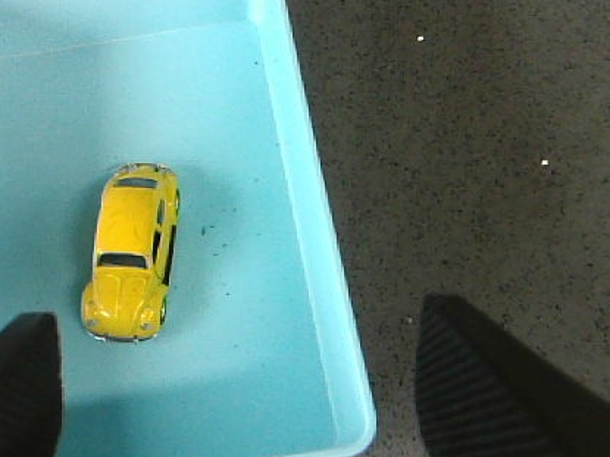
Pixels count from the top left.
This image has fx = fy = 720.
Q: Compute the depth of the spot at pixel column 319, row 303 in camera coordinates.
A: It's 42 centimetres away.
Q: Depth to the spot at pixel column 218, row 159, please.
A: It's roughly 48 centimetres from the lens.
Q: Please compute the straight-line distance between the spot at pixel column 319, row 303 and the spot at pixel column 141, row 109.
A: Best guess: 19 centimetres.
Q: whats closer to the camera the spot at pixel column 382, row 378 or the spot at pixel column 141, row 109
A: The spot at pixel column 382, row 378 is closer.
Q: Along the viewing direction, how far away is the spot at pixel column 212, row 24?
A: Somewhere near 51 centimetres.
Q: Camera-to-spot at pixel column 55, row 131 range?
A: About 48 centimetres.
